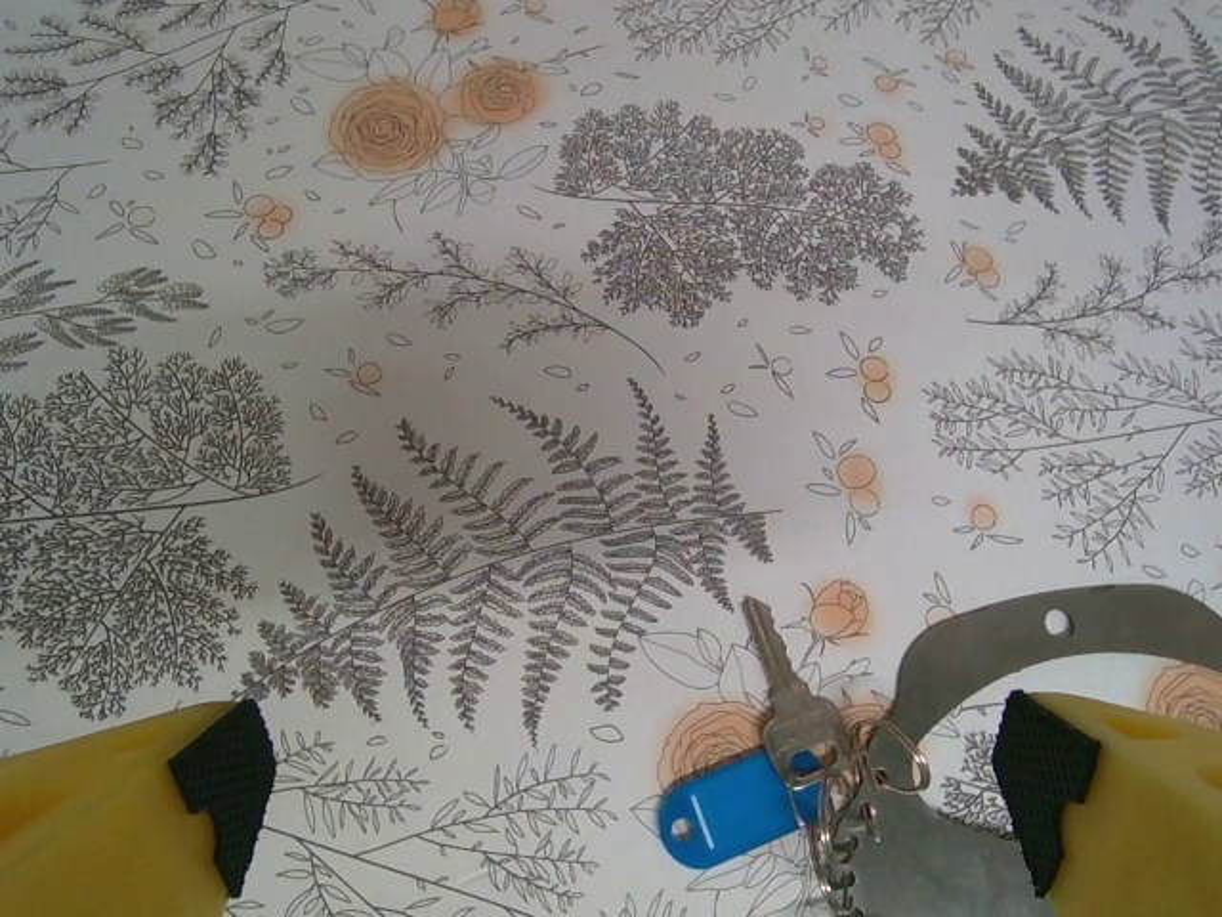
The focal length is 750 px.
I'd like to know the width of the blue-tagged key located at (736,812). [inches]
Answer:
0.9 in
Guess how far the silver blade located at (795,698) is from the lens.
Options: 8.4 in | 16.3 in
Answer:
8.4 in
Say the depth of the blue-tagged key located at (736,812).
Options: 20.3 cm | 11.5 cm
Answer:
20.3 cm
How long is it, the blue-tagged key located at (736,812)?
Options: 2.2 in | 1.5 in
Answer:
1.5 in
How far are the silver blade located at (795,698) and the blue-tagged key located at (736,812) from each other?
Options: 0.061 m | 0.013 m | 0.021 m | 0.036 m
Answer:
0.036 m
